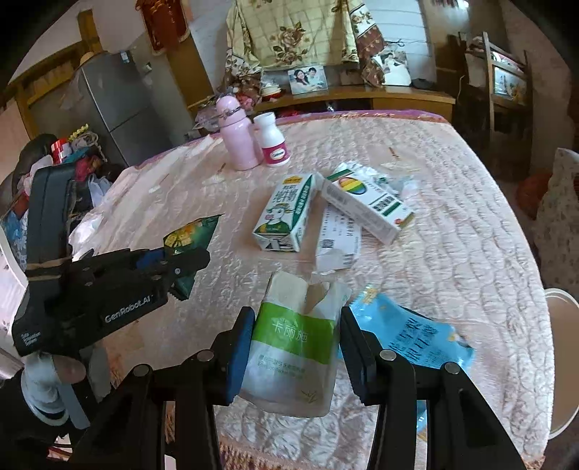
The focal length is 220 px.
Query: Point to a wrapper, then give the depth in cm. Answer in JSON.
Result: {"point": [188, 235], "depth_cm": 18.1}
